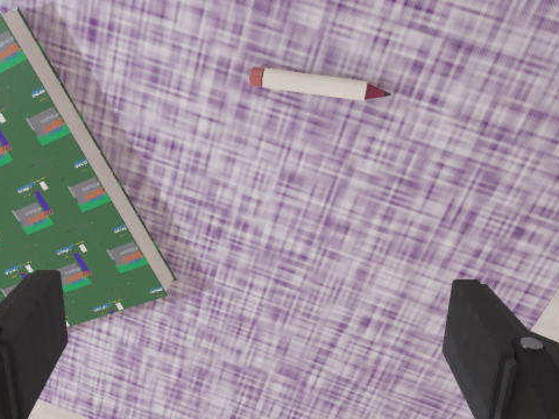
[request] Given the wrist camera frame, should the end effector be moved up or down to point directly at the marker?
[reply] The answer is up.
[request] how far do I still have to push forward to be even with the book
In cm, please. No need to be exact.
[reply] 28 cm.
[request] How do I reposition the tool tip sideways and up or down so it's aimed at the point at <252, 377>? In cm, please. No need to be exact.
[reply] Go 0 cm left and 24 cm down.
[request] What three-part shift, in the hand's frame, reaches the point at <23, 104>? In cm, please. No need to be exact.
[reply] Looks like 17 cm left, 0 cm up and 28 cm forward.
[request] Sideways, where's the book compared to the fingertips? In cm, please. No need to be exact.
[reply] Looks like 18 cm left.
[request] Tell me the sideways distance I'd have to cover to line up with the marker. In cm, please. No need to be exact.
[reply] It comes to 4 cm right.
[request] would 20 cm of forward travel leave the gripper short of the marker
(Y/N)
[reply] Y
